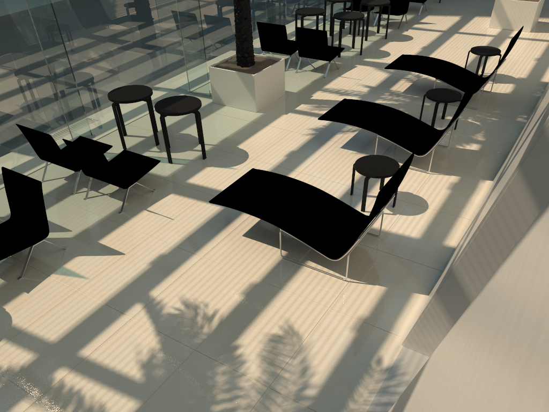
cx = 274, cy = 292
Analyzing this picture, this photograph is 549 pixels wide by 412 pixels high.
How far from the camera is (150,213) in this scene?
20.0 ft

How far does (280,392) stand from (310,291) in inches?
51.6

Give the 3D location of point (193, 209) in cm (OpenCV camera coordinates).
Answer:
(-106, -110, 615)

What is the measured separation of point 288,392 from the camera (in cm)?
401

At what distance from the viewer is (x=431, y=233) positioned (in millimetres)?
5620

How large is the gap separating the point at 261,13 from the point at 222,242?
7242 millimetres

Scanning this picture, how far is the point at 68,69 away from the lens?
6451 mm

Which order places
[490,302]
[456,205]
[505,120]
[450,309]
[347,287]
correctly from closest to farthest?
1. [490,302]
2. [450,309]
3. [347,287]
4. [456,205]
5. [505,120]

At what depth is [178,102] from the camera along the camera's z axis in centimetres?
684

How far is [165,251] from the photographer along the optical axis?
18.1 ft

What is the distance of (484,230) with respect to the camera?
10.6 ft

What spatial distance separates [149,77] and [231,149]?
234cm

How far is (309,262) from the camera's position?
5.29 metres

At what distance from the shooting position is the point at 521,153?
323 centimetres

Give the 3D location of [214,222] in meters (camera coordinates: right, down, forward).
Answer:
(-0.76, -0.89, 5.91)

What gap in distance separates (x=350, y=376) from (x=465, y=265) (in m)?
1.36

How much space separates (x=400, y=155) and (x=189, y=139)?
11.1 ft

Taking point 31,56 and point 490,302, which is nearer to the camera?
point 490,302

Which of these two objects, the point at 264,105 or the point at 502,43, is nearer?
the point at 264,105

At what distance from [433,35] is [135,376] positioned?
38.0 ft

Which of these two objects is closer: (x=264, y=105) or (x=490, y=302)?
(x=490, y=302)

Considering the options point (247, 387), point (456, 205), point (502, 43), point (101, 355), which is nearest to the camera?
point (247, 387)

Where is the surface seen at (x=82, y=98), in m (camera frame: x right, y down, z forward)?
(-3.00, -3.02, 7.29)
